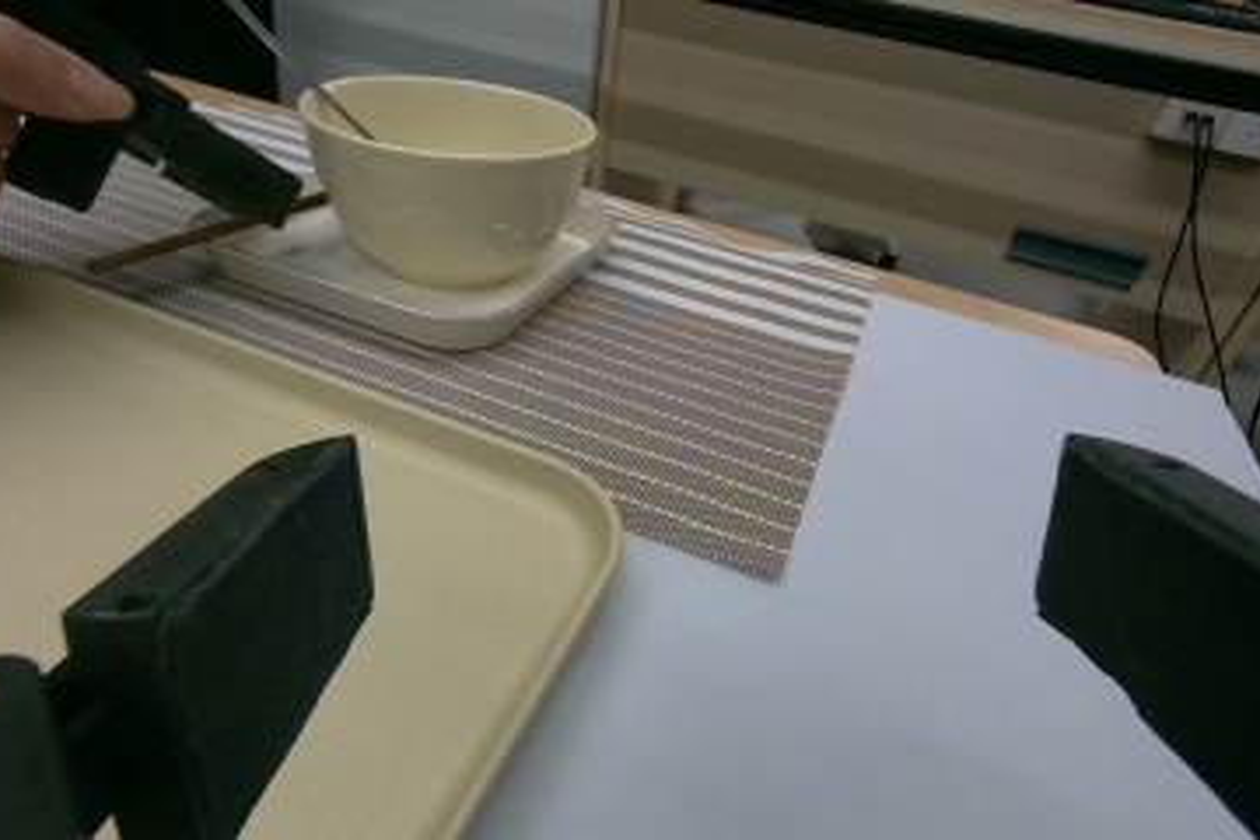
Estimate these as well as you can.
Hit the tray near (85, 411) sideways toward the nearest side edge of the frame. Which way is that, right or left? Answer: left
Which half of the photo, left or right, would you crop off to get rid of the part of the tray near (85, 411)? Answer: left
